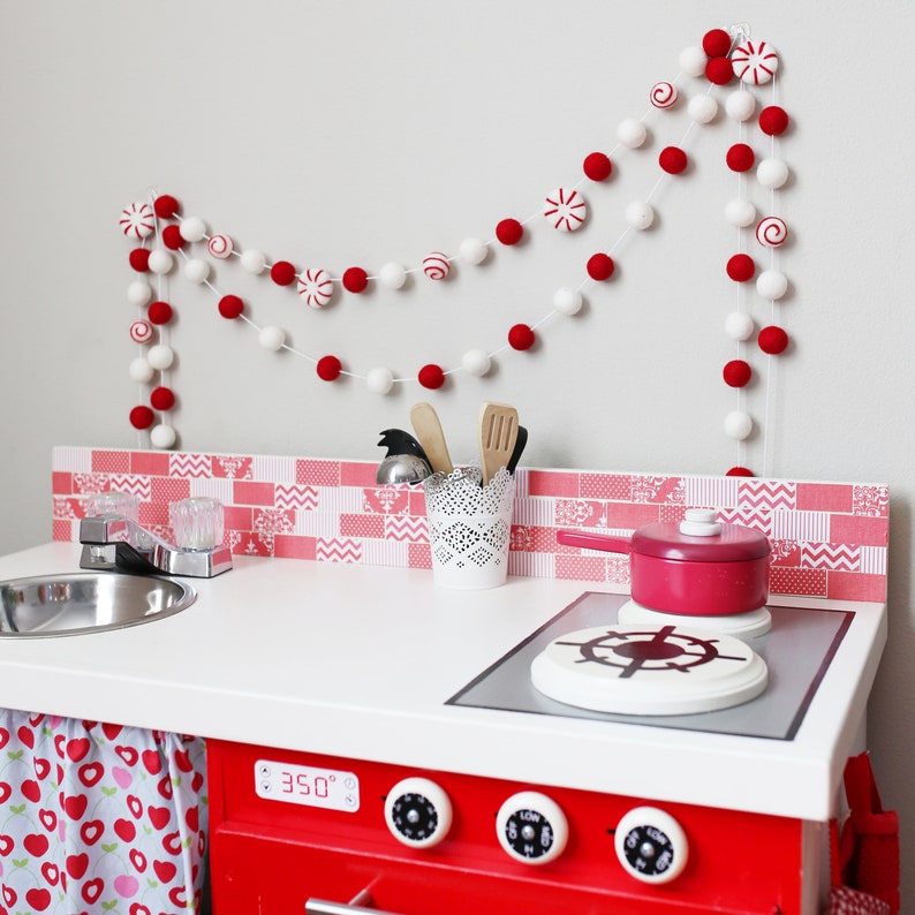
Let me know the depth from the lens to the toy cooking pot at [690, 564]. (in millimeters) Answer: around 1542 millimeters
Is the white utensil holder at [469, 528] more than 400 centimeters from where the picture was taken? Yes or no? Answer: no
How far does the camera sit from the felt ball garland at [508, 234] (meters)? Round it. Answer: around 1.80 meters
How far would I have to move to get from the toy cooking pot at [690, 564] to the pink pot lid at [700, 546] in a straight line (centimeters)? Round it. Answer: around 2 centimeters
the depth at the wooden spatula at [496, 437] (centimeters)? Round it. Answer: around 173 centimeters
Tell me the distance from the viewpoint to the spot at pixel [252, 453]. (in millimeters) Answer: around 1983 millimeters
